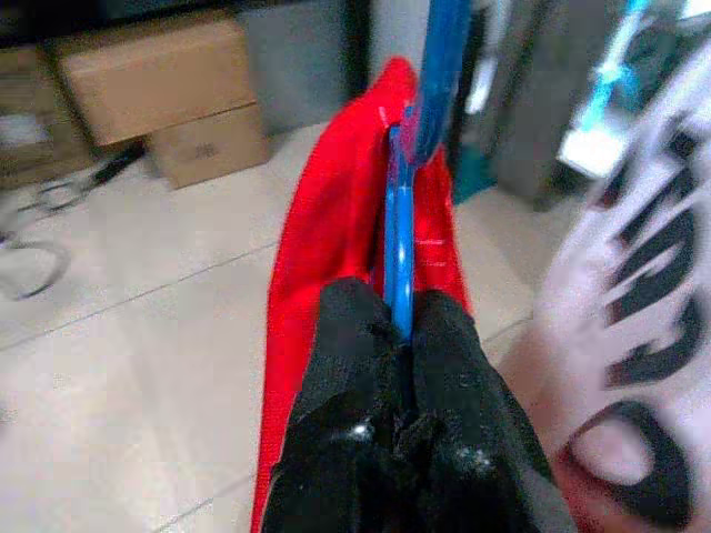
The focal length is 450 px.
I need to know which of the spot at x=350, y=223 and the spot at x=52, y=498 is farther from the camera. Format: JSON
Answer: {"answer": "spot at x=52, y=498"}
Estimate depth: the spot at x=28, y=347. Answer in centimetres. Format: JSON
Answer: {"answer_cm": 99.3}
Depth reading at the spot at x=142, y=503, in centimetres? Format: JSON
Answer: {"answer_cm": 78.9}
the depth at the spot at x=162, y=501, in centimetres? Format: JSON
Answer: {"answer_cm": 79.1}
